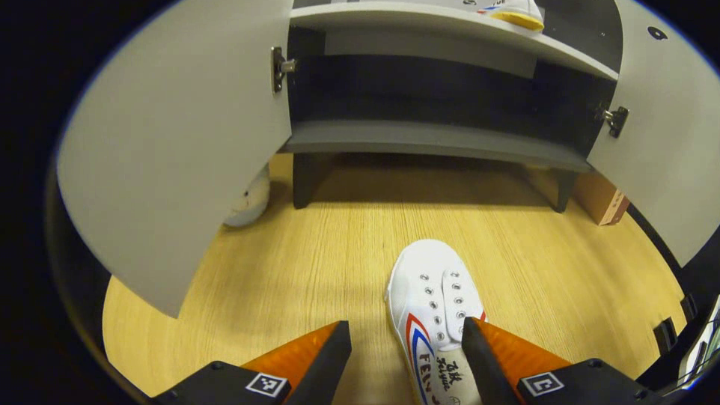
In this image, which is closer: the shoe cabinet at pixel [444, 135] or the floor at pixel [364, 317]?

The floor

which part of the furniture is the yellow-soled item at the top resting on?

the top of the cabinet

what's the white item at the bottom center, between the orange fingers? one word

Shoe

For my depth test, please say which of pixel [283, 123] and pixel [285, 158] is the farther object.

Pixel [285, 158]

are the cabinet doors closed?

No, both doors are open.

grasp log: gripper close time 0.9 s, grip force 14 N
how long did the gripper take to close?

0.9 s

